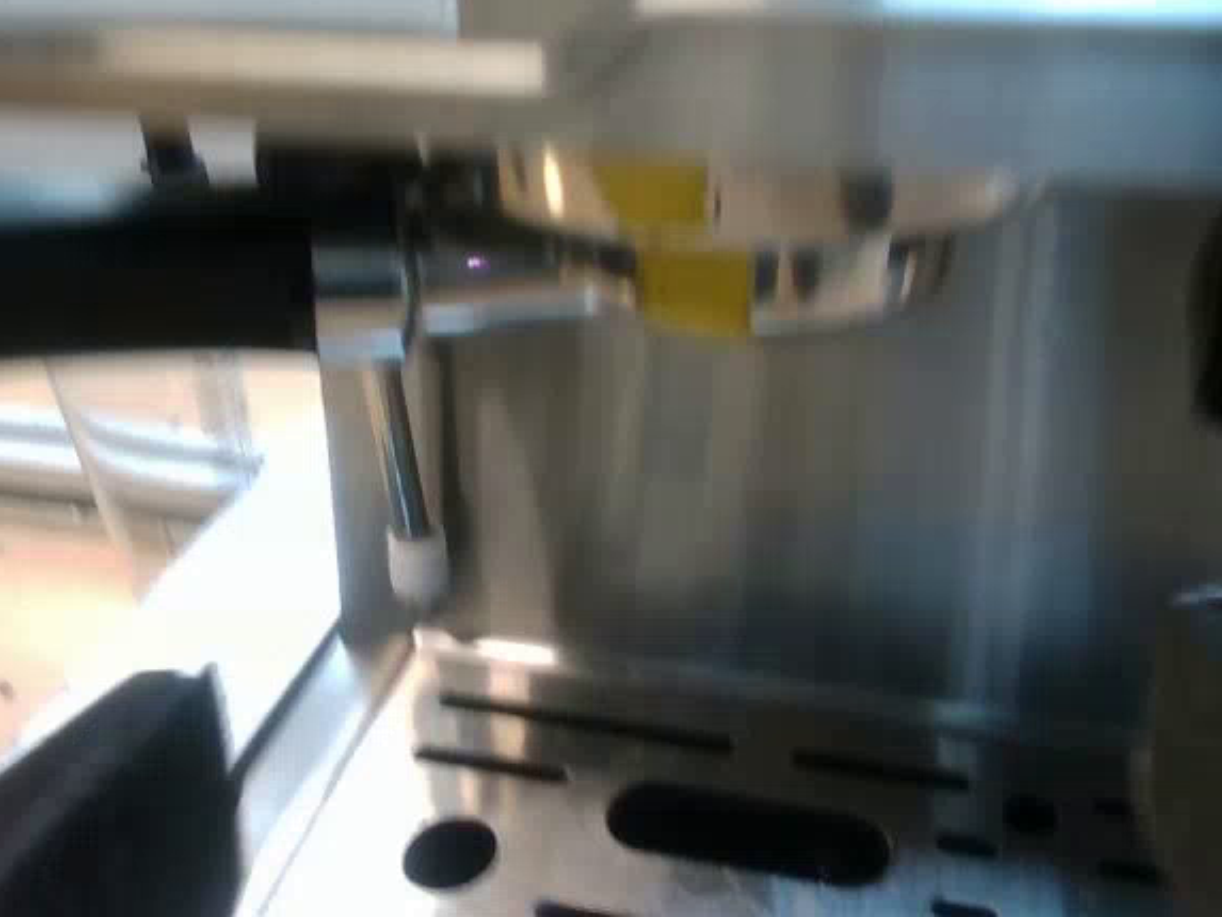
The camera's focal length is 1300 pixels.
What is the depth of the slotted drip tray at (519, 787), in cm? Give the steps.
Actual span ≈ 16.2 cm
Opposite edges: (338, 780), (1124, 780)
Span in the image = 1124 - 338 = 786 px
Depth = focal length × actual span / span in the image = 1300 × 16.2 / 786 = 26.8 cm
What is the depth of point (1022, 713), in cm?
28.2
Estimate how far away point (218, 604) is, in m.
0.330
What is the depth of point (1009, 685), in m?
0.279
